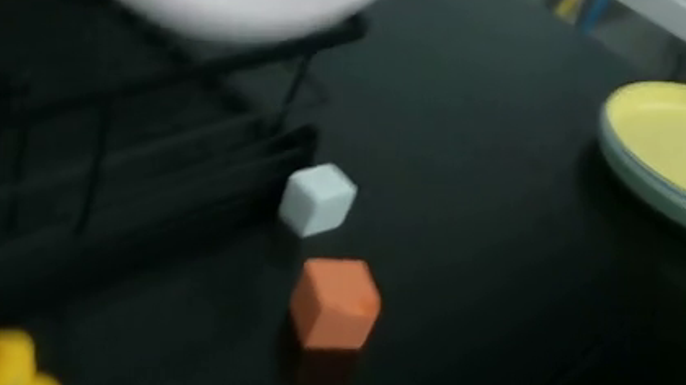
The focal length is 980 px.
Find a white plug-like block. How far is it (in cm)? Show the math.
Position in the image: (320, 193)
Edge pixels: (289, 227), (343, 172)
Size in the image = √((343 − 289)² + (227 − 172)²) = 77 px
Physical size ≈ 5.0 cm
Depth = focal length × physical size ÷ size in the image = 980 × 5.0 ÷ 77 = 63.6 cm
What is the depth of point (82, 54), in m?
0.723
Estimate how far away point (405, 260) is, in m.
0.644
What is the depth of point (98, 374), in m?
0.497
